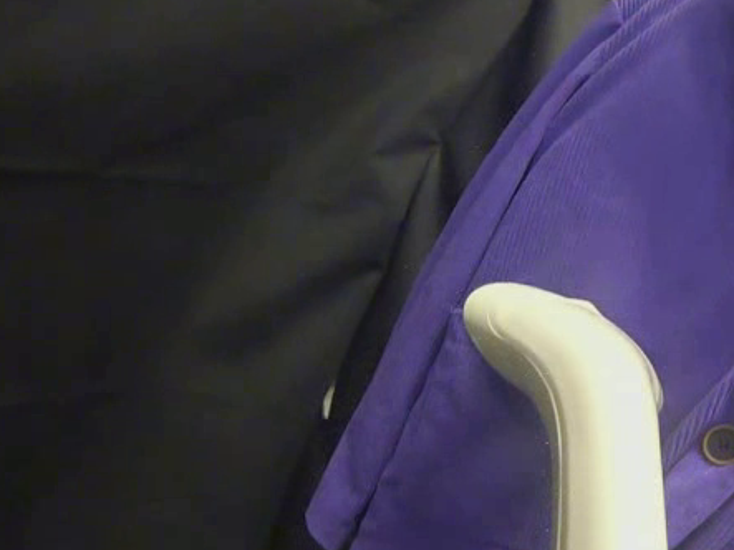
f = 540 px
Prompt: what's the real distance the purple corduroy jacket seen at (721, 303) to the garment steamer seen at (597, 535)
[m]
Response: 0.189

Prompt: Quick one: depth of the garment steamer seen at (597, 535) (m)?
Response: 0.099

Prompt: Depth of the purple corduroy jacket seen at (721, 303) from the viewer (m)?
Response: 0.228

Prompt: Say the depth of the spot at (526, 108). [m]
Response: 0.336

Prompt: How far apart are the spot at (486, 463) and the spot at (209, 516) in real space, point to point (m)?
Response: 0.763

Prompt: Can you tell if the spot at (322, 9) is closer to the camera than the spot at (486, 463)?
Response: Nope

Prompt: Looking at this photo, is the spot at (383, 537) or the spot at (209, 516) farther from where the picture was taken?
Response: spot at (209, 516)

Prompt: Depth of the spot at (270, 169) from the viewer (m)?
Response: 0.810

